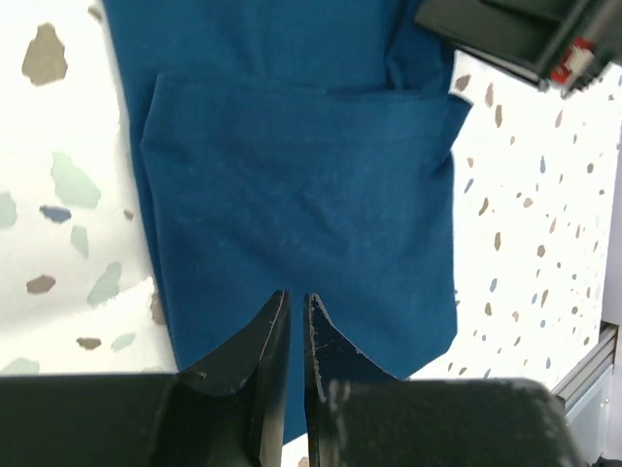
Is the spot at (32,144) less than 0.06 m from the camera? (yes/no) no
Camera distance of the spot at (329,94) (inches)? approx. 8.3 in
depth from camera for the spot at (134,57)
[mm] approx. 161 mm
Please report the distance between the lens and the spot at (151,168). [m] approx. 0.166 m
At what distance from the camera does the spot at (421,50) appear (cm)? approx. 23.6 cm
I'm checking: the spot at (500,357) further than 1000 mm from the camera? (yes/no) no
